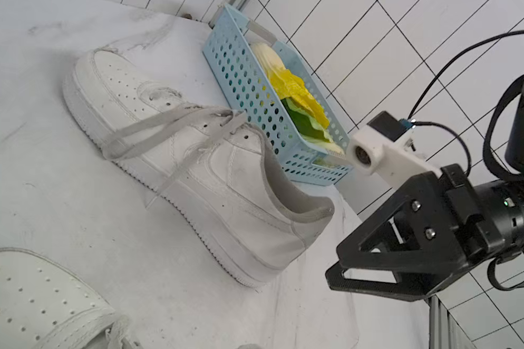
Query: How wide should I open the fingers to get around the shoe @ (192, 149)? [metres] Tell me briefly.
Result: Roughly 0.104 meters.
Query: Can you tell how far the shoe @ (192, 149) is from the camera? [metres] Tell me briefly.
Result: Roughly 0.316 meters from the viewpoint.
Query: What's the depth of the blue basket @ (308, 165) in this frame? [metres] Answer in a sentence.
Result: It's 0.541 meters away.
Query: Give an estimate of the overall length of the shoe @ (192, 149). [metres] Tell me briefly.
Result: close to 0.259 meters
